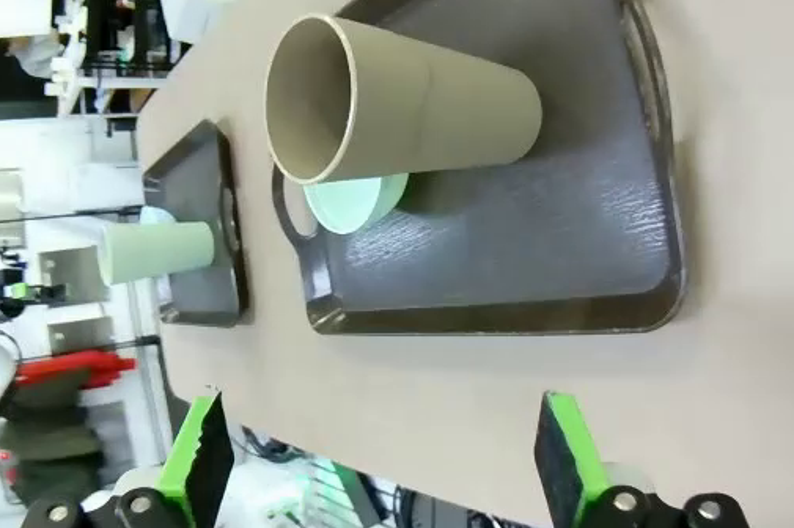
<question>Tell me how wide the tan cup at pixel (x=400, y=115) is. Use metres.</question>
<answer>0.073 metres</answer>
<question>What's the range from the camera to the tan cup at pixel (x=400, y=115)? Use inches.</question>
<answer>10.4 inches</answer>
